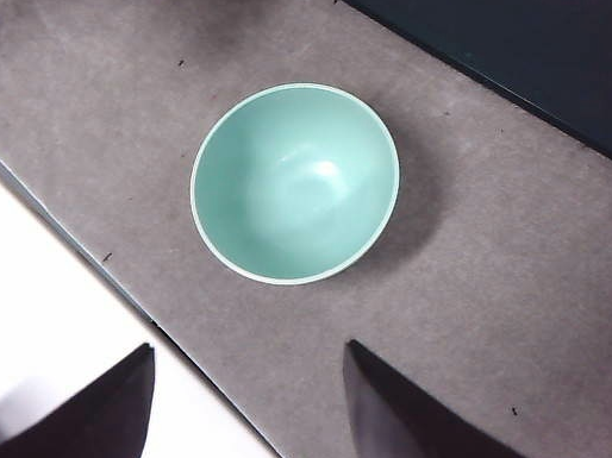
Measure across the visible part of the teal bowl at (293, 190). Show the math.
Actual span ≈ 12.3 cm
Edge pixels: (191, 183), (398, 183)
Span in pixels = 398 - 191 = 207 px
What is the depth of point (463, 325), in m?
0.31
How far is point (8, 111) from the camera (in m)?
0.45
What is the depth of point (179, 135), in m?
0.40
